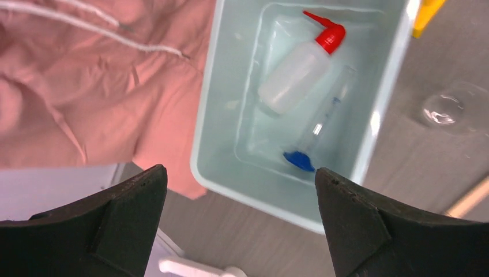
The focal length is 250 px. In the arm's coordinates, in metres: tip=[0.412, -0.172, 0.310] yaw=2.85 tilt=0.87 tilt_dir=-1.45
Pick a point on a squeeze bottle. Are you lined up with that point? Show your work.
Squeeze bottle: at (301, 69)
Spot straight below the gripper: (319, 135)
Offset right in the image ≈ -0.022 m
Offset up in the image ≈ 0.100 m
Image right, in the arm's axes = (cos(yaw), sin(yaw)) = (cos(2.85), sin(2.85)) = (-0.958, 0.287)
Image up, in the arm's axes = (-sin(yaw), cos(yaw)) = (-0.287, -0.958)
Move = offset right × image right + offset up × image up = -0.022 × (-0.958, 0.287) + 0.100 × (-0.287, -0.958) = (-0.008, -0.102) m
Goal = tip + move = (0.412, -0.172) + (-0.008, -0.102) = (0.404, -0.274) m
Length of the move = √((-0.008)² + (-0.102)²) = 0.102 m
Lined up (within 0.02 m)? 0.102 ≥ 0.02, so no
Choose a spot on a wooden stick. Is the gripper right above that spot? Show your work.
Wooden stick: at (469, 201)
Spot straight below the gripper: (319, 135)
Offset right in the image ≈ 0.199 m
Offset up in the image ≈ -0.084 m
Image right, in the arm's axes = (cos(yaw), sin(yaw)) = (cos(2.85), sin(2.85)) = (-0.958, 0.287)
Image up, in the arm's axes = (-sin(yaw), cos(yaw)) = (-0.287, -0.958)
Move = offset right × image right + offset up × image up = 0.199 × (-0.958, 0.287) + (-0.084) × (-0.287, -0.958) = (-0.167, 0.138) m
Goal = tip + move = (0.412, -0.172) + (-0.167, 0.138) = (0.245, -0.034) m
Length of the move = √((-0.167)² + 0.138²) = 0.217 m
Lined up (within 0.02 m)? 0.217 ≥ 0.02, so no
